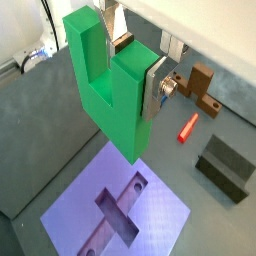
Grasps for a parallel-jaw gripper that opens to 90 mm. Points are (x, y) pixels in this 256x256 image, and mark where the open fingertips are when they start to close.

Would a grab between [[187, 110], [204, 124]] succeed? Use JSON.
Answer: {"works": false, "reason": "off_balance"}

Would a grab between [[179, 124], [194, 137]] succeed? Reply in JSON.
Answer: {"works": true}

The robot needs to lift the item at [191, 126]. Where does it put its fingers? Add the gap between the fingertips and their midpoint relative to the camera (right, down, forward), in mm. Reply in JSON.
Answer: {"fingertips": [[182, 124], [194, 133]], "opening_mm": 42, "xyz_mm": [204, -1, 501]}

